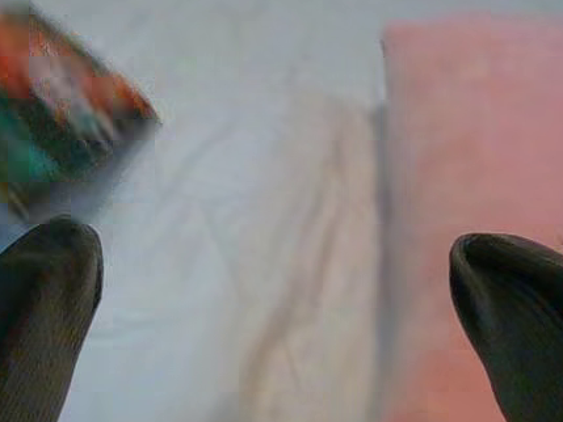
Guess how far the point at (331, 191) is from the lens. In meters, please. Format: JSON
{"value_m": 0.41}
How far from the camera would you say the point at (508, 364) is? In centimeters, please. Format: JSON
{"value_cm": 9}
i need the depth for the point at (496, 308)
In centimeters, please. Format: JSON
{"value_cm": 9}
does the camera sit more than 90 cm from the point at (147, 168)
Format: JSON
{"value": false}
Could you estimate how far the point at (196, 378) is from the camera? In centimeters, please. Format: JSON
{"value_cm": 28}
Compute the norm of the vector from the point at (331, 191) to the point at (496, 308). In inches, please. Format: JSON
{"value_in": 13}
